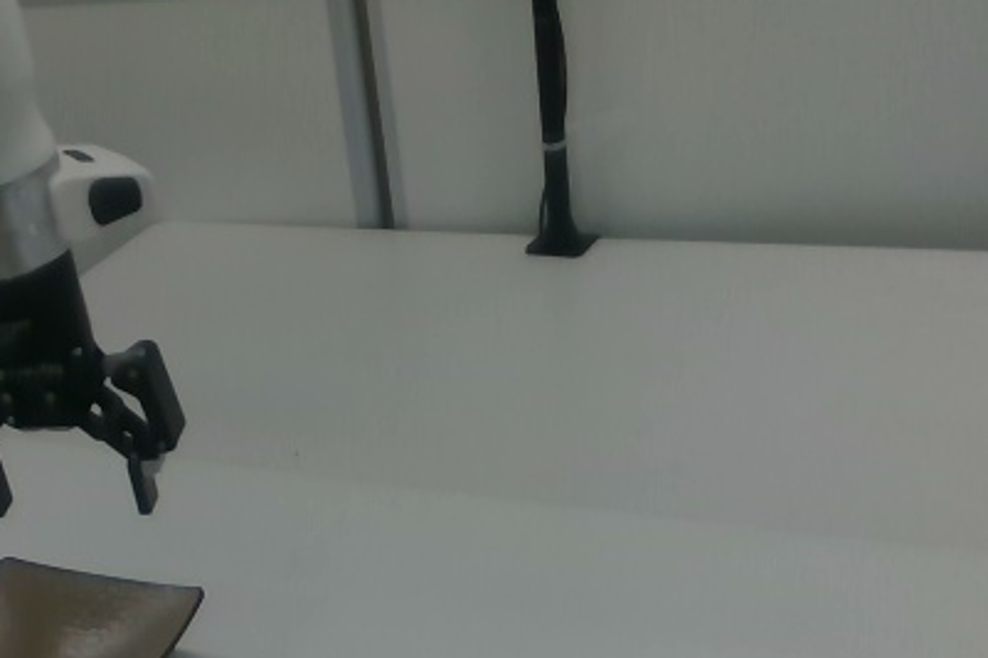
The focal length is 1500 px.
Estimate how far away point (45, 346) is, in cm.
79.7
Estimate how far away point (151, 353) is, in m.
0.832
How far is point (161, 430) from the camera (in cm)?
83.9
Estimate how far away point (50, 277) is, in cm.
78.3
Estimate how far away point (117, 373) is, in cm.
82.9
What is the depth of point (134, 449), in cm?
85.0
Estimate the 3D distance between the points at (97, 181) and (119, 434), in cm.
14.3
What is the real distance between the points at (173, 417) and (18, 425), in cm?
8.8
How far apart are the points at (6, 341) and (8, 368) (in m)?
0.016
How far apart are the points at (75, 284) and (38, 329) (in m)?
0.035
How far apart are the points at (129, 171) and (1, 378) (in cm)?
13.8
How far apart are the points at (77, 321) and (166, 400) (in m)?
0.070
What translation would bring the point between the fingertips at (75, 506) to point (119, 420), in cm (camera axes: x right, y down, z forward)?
3.2, -4.9, -3.4
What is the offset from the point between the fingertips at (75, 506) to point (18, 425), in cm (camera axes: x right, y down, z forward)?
-2.4, -4.5, -4.4
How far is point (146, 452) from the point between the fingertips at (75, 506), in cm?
7.0
